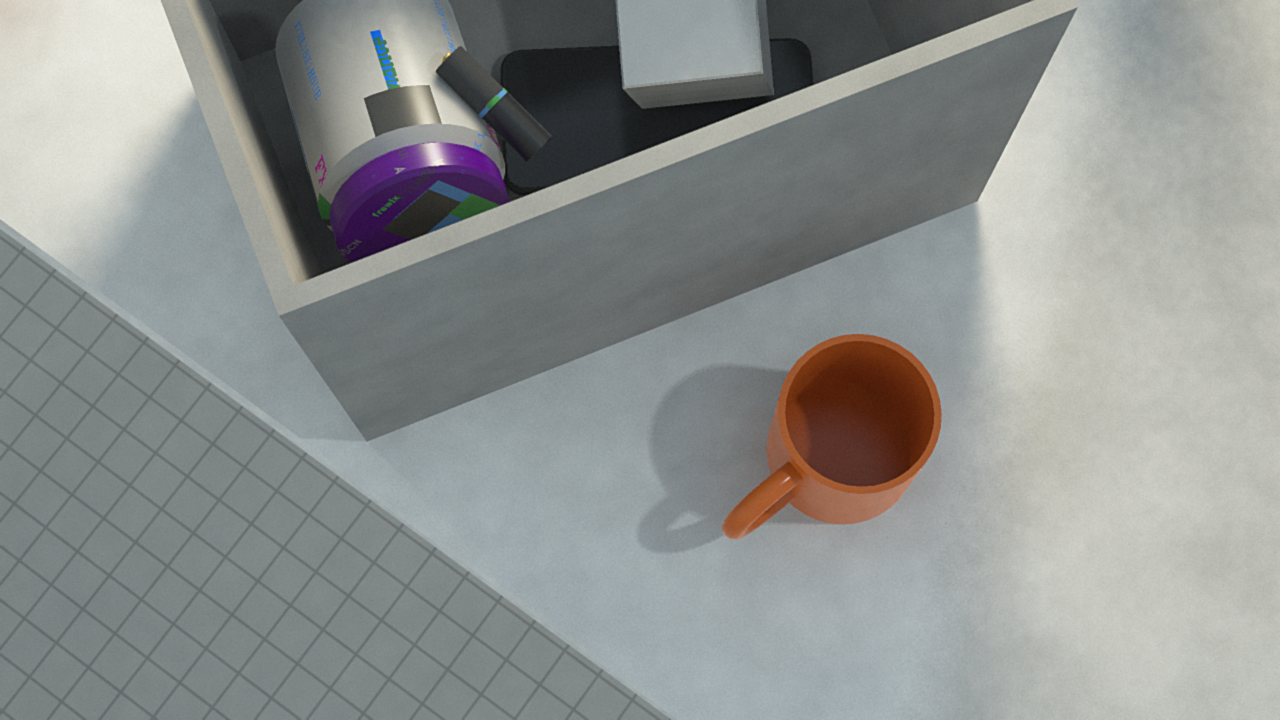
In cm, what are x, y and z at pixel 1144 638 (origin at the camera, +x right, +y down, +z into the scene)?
(22.1, 12.2, 87.3)

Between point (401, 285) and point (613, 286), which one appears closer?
point (401, 285)

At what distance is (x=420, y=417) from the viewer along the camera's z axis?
0.891 meters

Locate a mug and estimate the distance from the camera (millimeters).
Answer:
(845,434), 890 millimeters

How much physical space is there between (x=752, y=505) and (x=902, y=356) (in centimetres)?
8.7

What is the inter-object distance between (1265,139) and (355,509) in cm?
93.0

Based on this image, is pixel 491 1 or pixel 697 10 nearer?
pixel 697 10

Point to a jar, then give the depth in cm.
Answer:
(385,121), 75.7 cm

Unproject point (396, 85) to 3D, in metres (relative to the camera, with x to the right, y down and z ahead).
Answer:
(-0.093, -0.105, 0.766)

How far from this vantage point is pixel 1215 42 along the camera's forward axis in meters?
0.938

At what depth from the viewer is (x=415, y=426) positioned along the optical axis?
0.896 meters

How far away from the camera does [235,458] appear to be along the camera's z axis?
167.0cm

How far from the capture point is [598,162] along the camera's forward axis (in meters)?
0.913

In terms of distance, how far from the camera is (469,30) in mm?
937

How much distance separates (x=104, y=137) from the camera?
36.56 inches

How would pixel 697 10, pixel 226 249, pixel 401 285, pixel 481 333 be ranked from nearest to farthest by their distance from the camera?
pixel 401 285
pixel 481 333
pixel 697 10
pixel 226 249

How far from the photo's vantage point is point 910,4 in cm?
87.4

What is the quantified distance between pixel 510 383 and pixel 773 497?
0.477 ft

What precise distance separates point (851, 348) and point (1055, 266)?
133 mm
